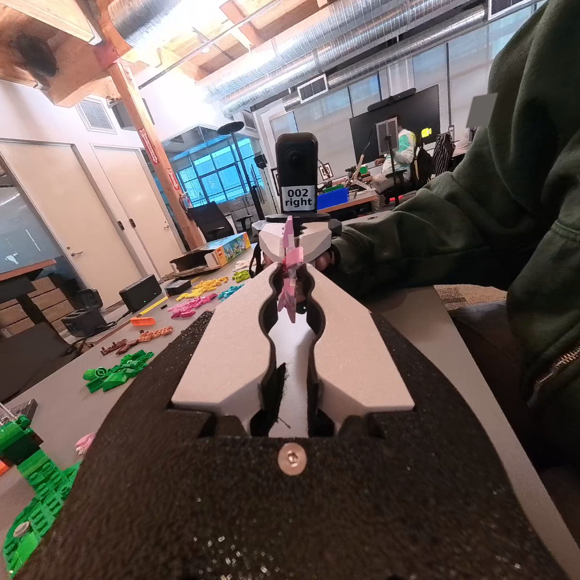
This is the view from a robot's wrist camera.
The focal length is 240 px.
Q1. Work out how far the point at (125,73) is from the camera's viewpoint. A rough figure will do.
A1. The point at (125,73) sits about 122 inches away.

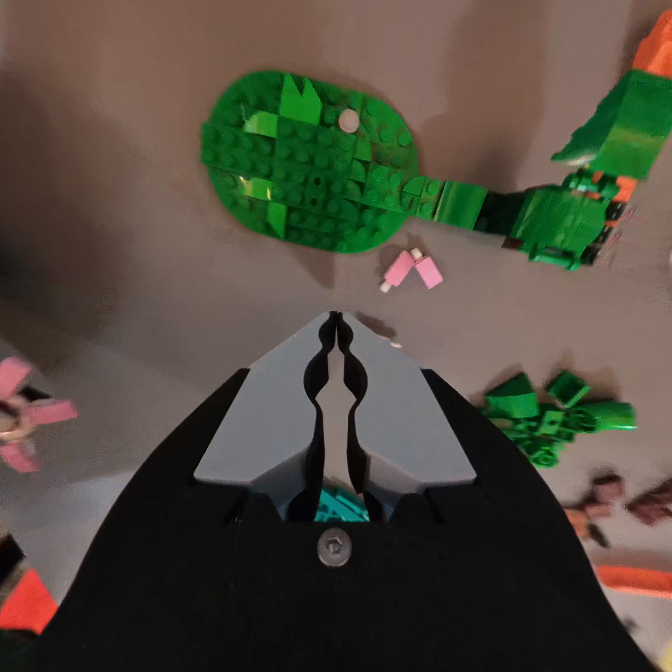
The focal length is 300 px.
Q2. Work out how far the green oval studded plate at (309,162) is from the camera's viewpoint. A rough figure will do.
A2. The green oval studded plate at (309,162) sits about 5 inches away.

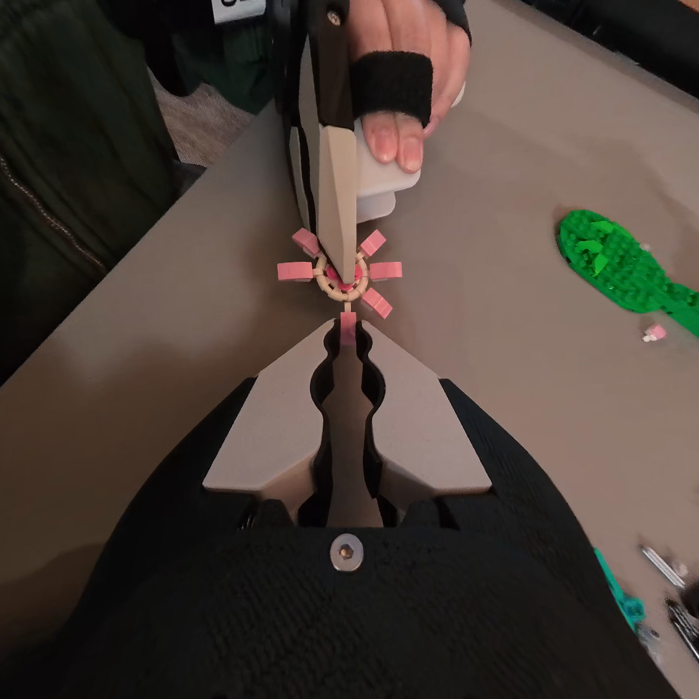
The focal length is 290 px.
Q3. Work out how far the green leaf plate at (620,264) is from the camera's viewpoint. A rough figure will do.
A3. The green leaf plate at (620,264) sits about 8 inches away.

